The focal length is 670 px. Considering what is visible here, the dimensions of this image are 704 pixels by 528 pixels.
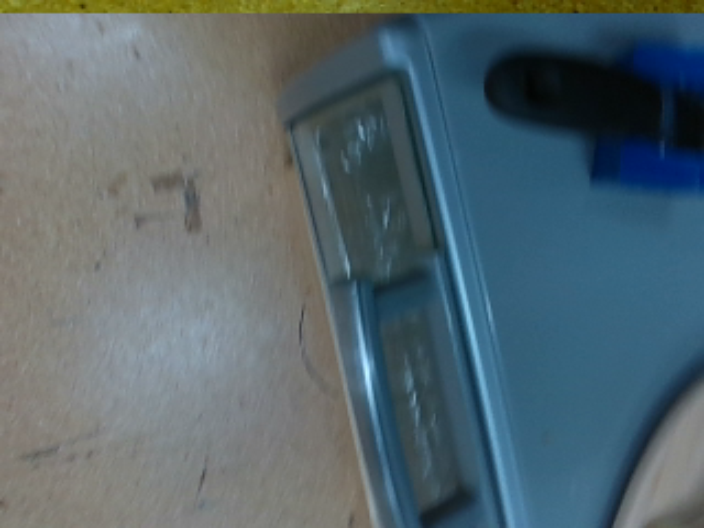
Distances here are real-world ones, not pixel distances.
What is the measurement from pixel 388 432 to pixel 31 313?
325 millimetres

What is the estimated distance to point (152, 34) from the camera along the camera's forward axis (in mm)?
483

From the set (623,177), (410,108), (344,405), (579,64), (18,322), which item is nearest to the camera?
(579,64)

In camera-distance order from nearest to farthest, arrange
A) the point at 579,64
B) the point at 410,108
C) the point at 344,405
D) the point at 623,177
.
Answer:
1. the point at 579,64
2. the point at 623,177
3. the point at 410,108
4. the point at 344,405

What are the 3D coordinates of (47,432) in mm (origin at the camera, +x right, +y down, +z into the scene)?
(-230, 125, 496)

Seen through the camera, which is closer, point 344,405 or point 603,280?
point 603,280

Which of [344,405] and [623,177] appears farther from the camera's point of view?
[344,405]

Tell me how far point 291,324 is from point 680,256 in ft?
0.985

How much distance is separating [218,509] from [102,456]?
0.320ft

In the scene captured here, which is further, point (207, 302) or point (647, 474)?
point (207, 302)

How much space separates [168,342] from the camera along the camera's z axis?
1.668 feet

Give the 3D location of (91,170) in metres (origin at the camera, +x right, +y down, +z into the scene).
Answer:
(-0.194, -0.065, 0.484)

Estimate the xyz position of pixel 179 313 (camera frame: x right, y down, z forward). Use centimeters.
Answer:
(-13.8, 3.9, 50.8)

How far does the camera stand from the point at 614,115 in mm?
234

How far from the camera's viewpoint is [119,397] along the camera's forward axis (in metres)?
0.505

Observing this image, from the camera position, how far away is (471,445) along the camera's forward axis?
1.008 ft

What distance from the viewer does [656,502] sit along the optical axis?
0.980ft

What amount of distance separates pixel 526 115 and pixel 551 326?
0.371 ft

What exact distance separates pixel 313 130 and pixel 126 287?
20.4cm

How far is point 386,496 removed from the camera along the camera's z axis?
28.3 centimetres

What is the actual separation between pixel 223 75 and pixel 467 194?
27.9 centimetres

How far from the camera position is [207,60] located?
493 mm

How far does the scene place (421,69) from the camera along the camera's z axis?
10.88 inches
